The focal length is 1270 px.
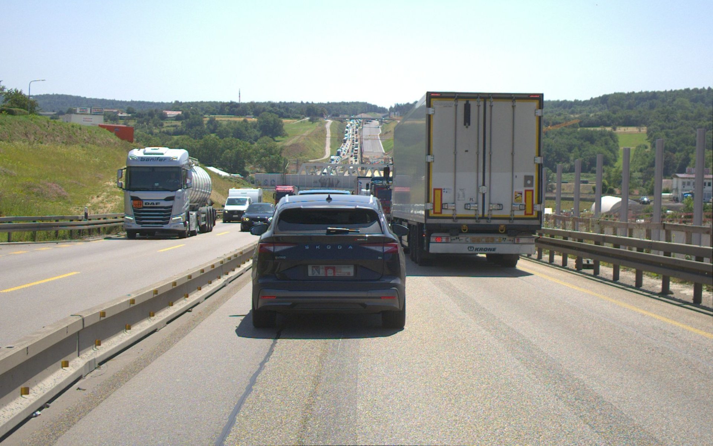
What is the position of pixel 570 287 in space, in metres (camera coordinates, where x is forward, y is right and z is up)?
(23.85, 4.06, -1.29)

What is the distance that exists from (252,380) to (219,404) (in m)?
1.38

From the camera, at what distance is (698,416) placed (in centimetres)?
926

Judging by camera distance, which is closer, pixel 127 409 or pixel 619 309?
pixel 127 409

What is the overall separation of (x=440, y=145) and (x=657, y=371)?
1593cm

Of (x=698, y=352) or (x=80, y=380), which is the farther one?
(x=698, y=352)

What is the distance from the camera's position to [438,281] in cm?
2491

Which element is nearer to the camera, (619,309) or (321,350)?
(321,350)

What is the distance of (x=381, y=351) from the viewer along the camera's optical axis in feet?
43.0

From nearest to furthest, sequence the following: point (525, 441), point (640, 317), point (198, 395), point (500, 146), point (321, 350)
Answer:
point (525, 441) → point (198, 395) → point (321, 350) → point (640, 317) → point (500, 146)

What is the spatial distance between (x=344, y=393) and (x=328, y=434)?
185cm

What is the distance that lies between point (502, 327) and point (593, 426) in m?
6.96

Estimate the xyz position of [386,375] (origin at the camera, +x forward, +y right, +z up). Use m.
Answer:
(11.27, 0.28, -1.38)

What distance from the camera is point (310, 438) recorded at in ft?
27.2

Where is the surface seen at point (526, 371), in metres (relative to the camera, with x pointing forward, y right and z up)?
(11.65, 1.57, -1.39)

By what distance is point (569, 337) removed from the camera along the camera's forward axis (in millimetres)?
14714

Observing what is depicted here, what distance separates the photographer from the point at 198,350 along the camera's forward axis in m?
13.2

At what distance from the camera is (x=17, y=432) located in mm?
7893

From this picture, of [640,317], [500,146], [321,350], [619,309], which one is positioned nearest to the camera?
[321,350]

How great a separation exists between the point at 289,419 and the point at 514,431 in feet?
5.22

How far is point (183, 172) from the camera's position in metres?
53.9

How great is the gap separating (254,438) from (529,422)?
203cm

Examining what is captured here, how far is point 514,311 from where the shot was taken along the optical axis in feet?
59.8
